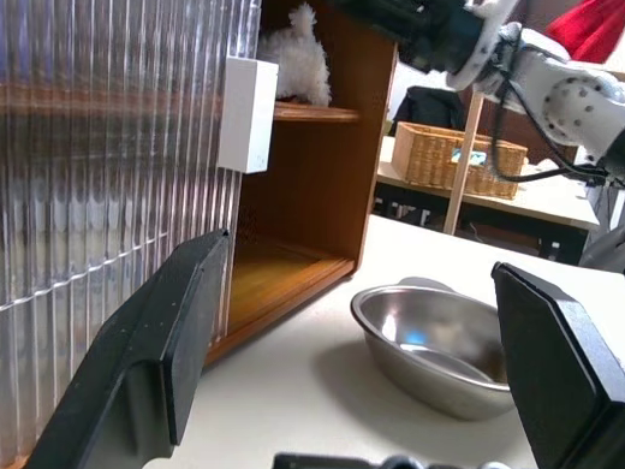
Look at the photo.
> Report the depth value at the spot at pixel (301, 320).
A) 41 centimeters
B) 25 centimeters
A
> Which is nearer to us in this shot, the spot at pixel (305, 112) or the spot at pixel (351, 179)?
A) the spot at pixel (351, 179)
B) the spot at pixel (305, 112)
B
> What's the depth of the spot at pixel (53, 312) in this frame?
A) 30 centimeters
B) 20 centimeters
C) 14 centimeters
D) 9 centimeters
B
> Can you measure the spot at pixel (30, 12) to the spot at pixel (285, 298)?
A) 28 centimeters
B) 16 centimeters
A
